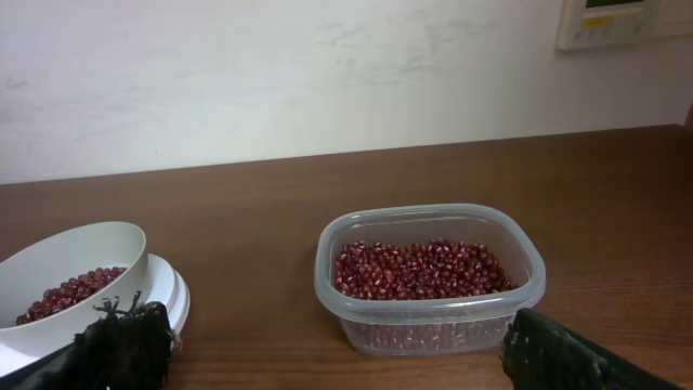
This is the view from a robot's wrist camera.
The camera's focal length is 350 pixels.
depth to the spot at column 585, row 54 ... 550 mm.
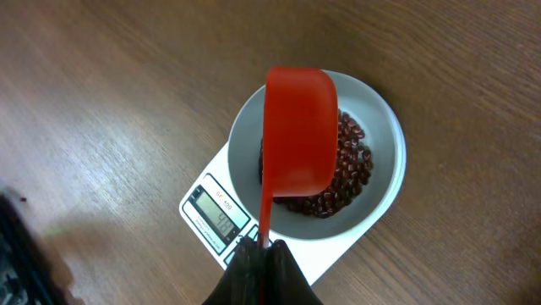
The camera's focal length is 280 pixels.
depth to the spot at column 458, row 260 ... 226 mm.
